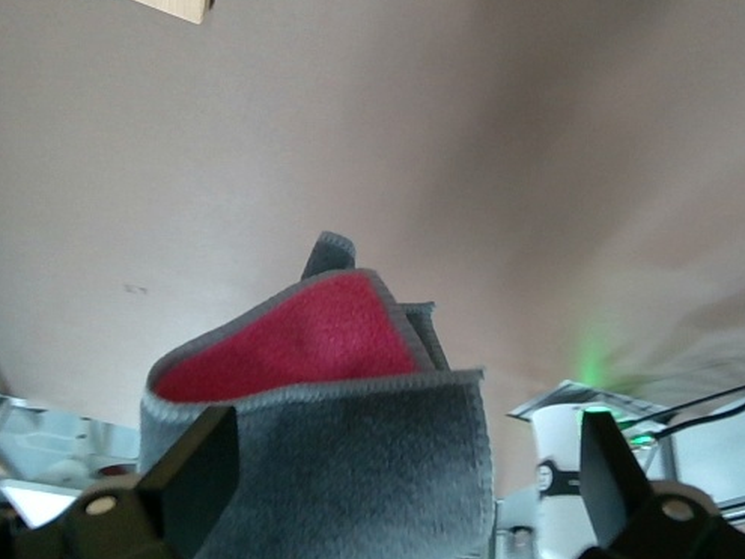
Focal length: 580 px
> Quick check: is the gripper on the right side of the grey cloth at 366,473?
yes
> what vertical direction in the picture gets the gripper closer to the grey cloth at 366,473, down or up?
down
